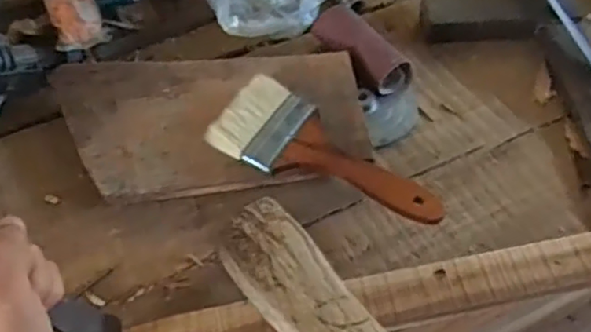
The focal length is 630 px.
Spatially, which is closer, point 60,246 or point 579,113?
point 60,246

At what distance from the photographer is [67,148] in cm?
53.0

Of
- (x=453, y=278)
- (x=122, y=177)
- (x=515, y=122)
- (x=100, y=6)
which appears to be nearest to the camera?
(x=453, y=278)

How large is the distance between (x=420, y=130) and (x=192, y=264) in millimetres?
222

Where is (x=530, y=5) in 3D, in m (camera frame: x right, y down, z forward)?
(0.227, -0.155, 0.612)

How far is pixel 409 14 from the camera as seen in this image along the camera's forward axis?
629mm

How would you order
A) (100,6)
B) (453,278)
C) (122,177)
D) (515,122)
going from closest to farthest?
(453,278)
(122,177)
(515,122)
(100,6)

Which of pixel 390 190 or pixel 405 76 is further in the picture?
pixel 405 76

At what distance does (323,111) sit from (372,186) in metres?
0.09

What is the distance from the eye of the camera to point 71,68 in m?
0.56

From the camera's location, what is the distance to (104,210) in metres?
0.49

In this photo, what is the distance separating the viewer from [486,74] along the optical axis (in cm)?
58.8

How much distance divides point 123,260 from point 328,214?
0.517ft

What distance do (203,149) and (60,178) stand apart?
0.12 m

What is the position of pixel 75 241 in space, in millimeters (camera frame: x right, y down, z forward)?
(-164, 56, 470)

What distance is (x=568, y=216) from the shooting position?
1.617 feet

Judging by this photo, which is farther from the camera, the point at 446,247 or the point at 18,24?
the point at 18,24

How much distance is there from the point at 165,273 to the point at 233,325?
0.241 feet

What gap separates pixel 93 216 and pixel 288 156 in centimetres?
15.8

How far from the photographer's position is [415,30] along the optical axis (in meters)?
0.62

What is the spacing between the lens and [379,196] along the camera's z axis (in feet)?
1.52

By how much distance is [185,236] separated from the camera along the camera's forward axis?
1.581ft

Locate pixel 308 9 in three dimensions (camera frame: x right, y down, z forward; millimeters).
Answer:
(13, -152, 609)
